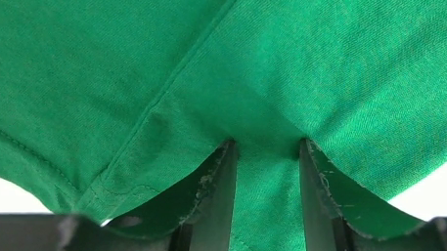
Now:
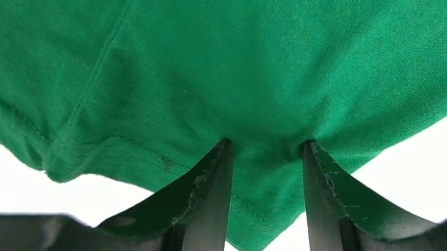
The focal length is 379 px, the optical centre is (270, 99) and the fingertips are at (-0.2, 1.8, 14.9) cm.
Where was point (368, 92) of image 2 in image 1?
[369, 150]
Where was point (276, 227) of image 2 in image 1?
out of view
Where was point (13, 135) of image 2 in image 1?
[44, 185]
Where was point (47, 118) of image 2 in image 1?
[79, 170]
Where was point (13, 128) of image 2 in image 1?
[46, 179]
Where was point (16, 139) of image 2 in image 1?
[46, 188]
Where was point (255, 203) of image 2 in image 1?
[261, 250]
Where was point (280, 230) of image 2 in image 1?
out of view
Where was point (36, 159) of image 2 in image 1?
[65, 207]
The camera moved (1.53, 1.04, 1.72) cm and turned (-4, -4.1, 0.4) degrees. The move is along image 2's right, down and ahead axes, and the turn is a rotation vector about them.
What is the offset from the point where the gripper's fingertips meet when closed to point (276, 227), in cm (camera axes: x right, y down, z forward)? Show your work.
Match in image 1: out of view, so can't triangulate
Estimated depth ≈ 16.7 cm
Right of the camera = (x - centre x) · depth / focal length = (276 - 270) · 16.7 / 379 = 0.3 cm
Down from the camera = (y - centre y) · depth / focal length = (227 - 99) · 16.7 / 379 = 5.6 cm
Offset = (right, down, depth) - fingertips = (0.3, 5.6, 16.7) - (-0.2, 1.8, 14.9) = (0.5, 3.8, 1.8) cm
Between the fingers? no
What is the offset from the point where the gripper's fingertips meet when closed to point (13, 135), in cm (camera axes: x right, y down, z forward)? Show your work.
Match in image 1: (44, 185)
Lens distortion: small
Corrected for the turn = (44, 185) rotated by (4, 4.1, -0.4) degrees = (82, 156)
Shift in x = 82 - 13 = 69 px
Pixels from centre = 82 - 270 = -188 px
Depth = (focal length · move right - pixels from centre · move ahead) / shift = (379 · 1.53 - (-188) · 1.72) / 69 = (579.87 - (-323.36)) / 69 = 903.23 / 69 = 13.1 cm
Right of the camera = (x - centre x) · depth / focal length = (13 - 270) · 13.1 / 379 = -8.9 cm
Down from the camera = (y - centre y) · depth / focal length = (135 - 99) · 13.1 / 379 = 1.2 cm
Offset = (right, down, depth) - fingertips = (-8.9, 1.2, 13.1) - (-0.2, 1.8, 14.9) = (-8.7, -0.6, -1.8) cm
Between the fingers? no
